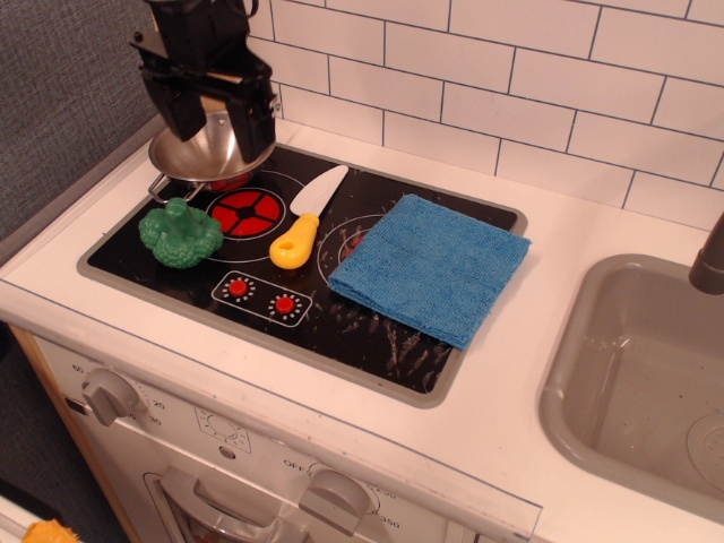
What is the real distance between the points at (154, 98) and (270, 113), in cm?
8.6
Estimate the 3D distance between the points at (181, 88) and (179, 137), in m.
0.038
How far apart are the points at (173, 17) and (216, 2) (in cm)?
2.6
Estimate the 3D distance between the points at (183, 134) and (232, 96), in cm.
6.5
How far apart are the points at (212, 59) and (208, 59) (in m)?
0.003
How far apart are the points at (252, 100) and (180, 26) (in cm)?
5.5
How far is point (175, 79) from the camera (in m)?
0.424
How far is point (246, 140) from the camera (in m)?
0.416
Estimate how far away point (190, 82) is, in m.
0.418
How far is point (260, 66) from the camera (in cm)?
38.8
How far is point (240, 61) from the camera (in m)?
0.393
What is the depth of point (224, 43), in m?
0.400
